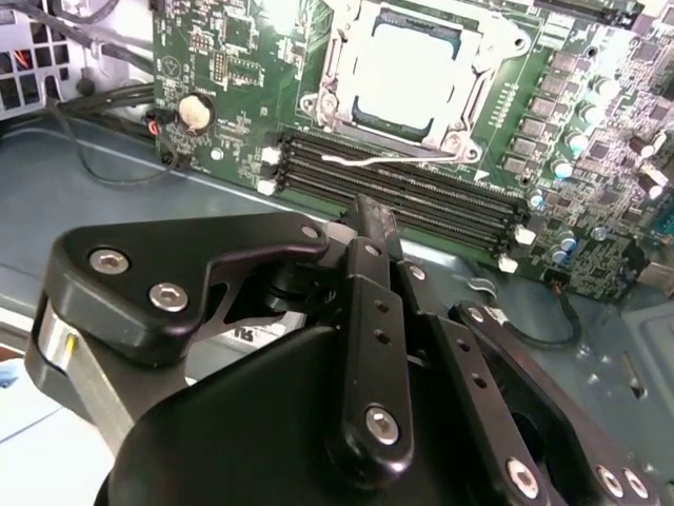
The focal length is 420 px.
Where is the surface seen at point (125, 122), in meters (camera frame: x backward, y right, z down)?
(-0.288, -0.146, -0.088)

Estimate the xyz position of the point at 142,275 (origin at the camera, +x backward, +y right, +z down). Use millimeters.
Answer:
(-77, -36, 5)

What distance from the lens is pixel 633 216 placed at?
223 mm

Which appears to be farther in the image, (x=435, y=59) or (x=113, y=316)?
(x=435, y=59)

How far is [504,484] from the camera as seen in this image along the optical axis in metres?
0.062

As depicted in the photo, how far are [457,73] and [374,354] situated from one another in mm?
172

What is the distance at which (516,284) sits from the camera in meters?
0.254

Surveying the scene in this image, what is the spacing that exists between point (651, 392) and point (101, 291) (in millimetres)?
203

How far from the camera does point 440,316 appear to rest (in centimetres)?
11.3

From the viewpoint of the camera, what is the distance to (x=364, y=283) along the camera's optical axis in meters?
0.101

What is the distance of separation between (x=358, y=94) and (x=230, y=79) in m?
0.077

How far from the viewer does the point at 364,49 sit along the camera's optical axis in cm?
20.7

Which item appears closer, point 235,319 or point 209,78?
point 235,319

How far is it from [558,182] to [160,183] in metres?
0.233

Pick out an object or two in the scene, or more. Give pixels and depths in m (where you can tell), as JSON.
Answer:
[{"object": "thin white wire", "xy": [390, 159]}, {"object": "cpu", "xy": [405, 70], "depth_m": 0.207}]

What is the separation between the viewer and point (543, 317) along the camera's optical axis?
23.2 cm

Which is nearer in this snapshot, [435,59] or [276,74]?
[435,59]

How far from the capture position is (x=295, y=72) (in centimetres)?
22.8
